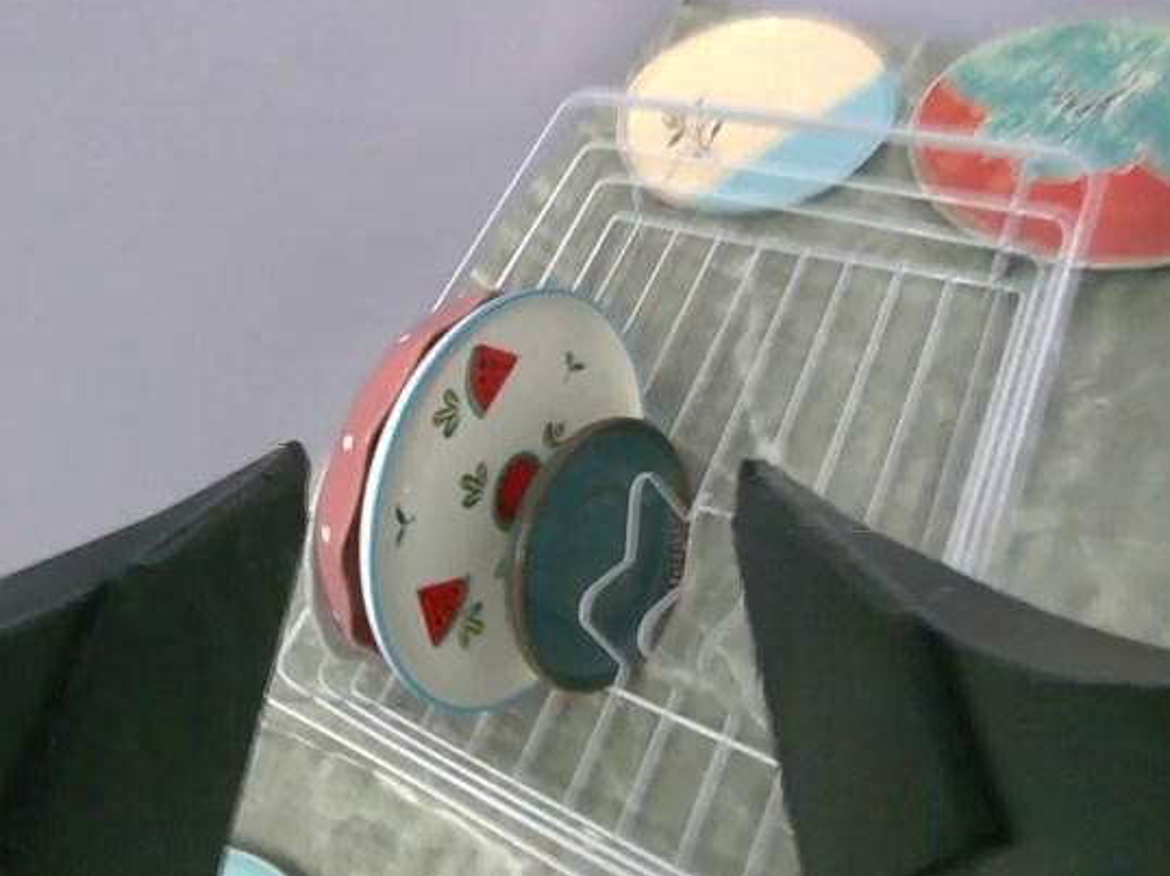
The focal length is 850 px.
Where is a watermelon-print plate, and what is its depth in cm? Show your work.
Position in the image: (536, 366)
Opposite edges: (408, 684), (564, 290)
Span in the image = sqrt((564 - 408)^2 + (684 - 290)^2) = 424 px
Actual span: about 19.1 cm
Depth = focal length * actual span / span in the image = 850 * 19.1 / 424 = 38.3 cm
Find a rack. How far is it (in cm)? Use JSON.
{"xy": [840, 335], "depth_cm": 53.7}
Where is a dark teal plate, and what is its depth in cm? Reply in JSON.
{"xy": [568, 529], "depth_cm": 40.8}
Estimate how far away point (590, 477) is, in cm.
41.5
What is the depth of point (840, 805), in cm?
9.3
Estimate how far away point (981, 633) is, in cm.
7.4
